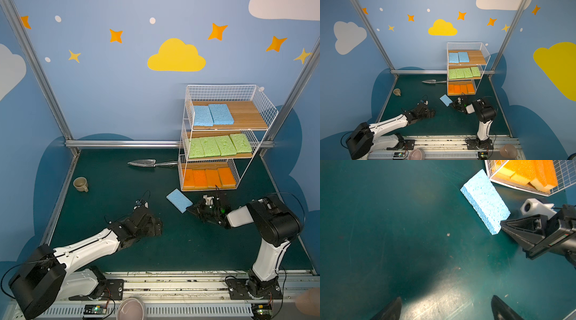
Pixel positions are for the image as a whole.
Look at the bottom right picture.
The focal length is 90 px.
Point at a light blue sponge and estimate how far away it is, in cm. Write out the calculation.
Pixel: (484, 201)
Endpoints: (470, 178), (500, 220)
Size in the image = sqrt((500 - 470)^2 + (220 - 178)^2) = 52 px
Actual size: about 10.5 cm
Distance = focal length * actual size / size in the image = 90 * 10.5 / 52 = 18.2 cm
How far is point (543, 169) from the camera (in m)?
0.255
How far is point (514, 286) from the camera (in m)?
0.217
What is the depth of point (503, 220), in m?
0.204
